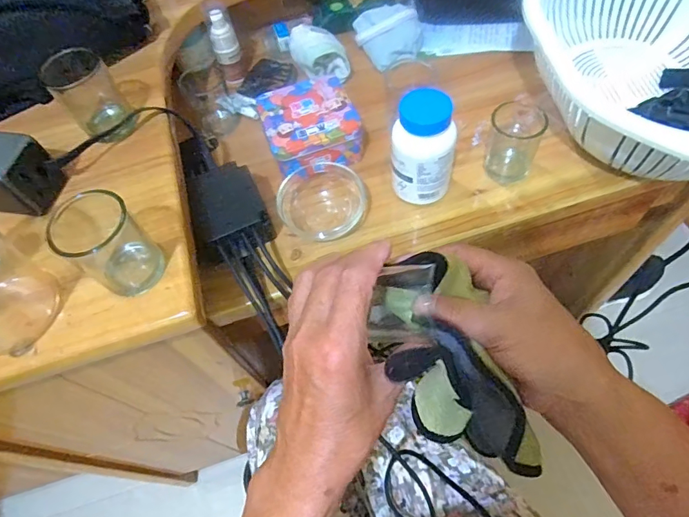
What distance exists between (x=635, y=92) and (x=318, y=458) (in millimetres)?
538

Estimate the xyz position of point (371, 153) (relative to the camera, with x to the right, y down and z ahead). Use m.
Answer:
(0.031, -0.121, 0.520)

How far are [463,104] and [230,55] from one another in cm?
30.2

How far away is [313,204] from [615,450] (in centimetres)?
34.0

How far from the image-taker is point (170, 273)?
0.354 m

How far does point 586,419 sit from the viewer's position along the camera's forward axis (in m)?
0.274

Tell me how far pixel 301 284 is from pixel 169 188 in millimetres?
182

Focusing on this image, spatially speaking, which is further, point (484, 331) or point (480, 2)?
point (480, 2)

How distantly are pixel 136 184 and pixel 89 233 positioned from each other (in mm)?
57

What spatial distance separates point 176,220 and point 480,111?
37.6 cm

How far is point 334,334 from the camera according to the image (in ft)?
0.806

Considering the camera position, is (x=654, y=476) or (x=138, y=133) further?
(x=138, y=133)

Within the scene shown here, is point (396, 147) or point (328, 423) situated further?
point (396, 147)

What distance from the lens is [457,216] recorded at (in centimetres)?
46.6

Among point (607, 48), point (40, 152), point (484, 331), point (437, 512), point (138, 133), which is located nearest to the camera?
point (484, 331)

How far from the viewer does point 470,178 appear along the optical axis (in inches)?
19.23

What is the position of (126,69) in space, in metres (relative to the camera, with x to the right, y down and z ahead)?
(-0.230, -0.199, 0.475)

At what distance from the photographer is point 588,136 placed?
0.434 metres

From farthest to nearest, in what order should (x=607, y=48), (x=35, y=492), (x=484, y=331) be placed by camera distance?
(x=35, y=492), (x=607, y=48), (x=484, y=331)

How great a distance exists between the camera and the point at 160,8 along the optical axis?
551 mm

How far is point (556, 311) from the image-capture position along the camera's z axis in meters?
0.277

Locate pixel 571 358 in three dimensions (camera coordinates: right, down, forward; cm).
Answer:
(13.4, 5.9, 26.5)

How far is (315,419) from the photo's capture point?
0.828 feet
